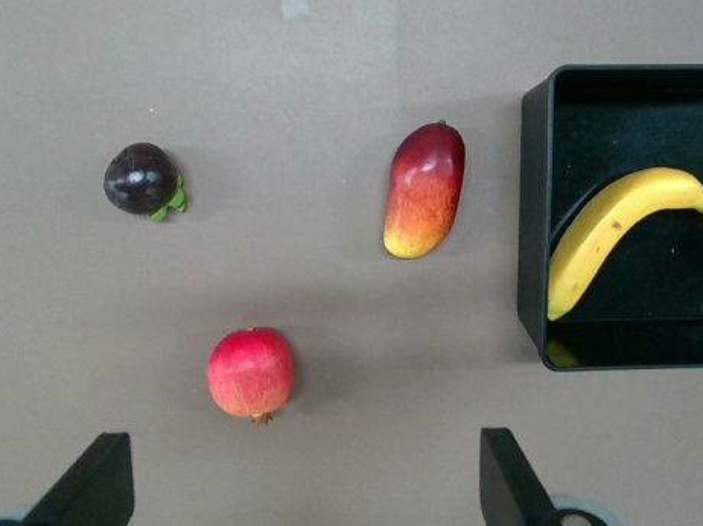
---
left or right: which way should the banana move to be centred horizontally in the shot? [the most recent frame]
Left.

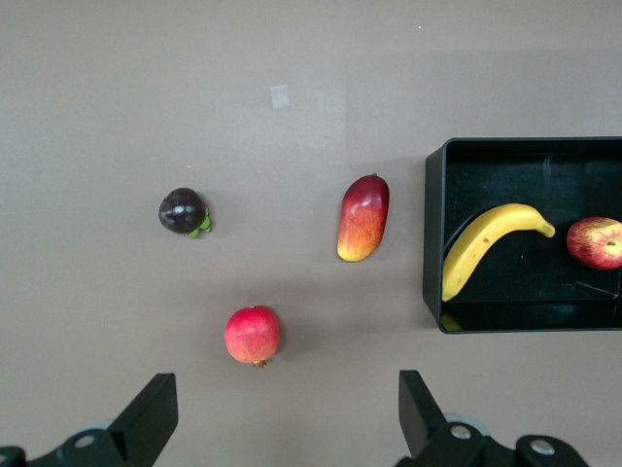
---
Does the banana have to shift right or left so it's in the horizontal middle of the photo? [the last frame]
Left.

